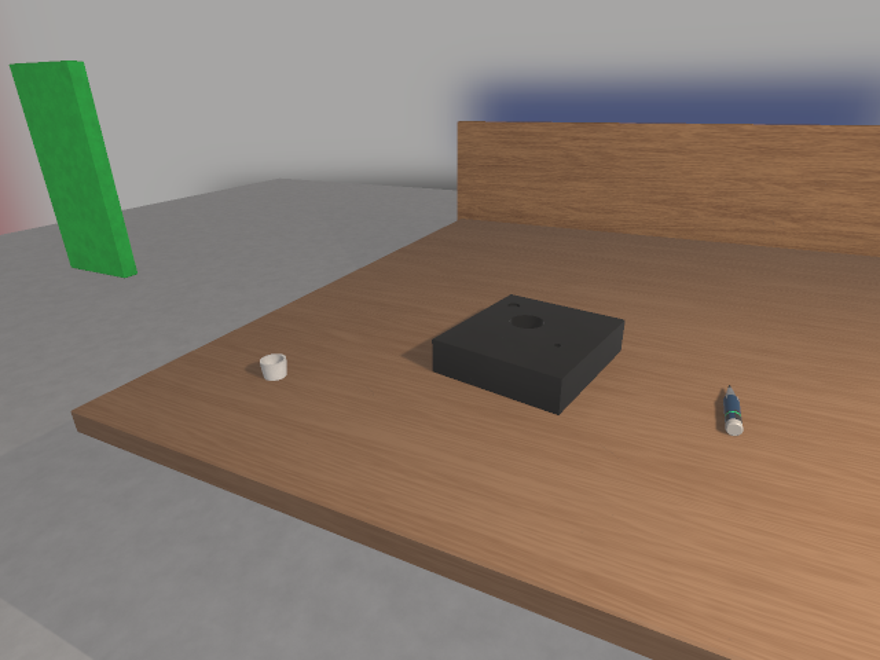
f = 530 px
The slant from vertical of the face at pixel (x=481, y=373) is 0°.
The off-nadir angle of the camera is 66°.
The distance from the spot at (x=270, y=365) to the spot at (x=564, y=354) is 33.7 centimeters.
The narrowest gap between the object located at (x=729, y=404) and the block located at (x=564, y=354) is 13.2 centimeters.
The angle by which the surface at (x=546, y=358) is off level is 0°.
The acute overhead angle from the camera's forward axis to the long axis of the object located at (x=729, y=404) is 24°.
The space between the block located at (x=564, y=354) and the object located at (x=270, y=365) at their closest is 17.5 centimeters.
